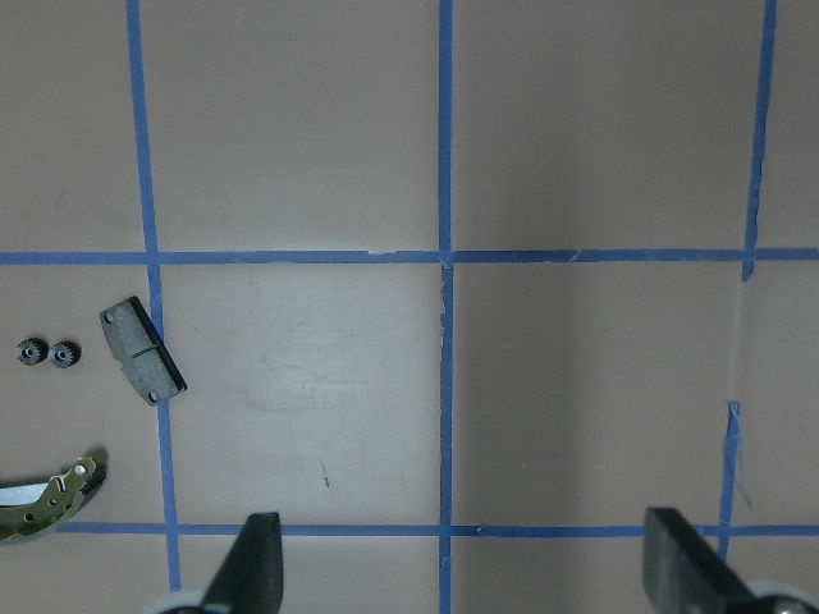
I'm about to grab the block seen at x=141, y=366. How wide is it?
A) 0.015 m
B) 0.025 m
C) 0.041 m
C)
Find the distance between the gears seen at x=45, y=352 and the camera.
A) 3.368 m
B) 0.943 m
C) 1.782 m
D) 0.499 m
D)
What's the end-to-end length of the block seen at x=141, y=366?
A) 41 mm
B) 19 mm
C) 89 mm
C)
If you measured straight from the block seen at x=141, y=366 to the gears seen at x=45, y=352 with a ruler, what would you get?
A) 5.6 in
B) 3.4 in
B)
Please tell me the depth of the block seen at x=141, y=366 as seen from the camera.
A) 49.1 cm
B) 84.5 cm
A)
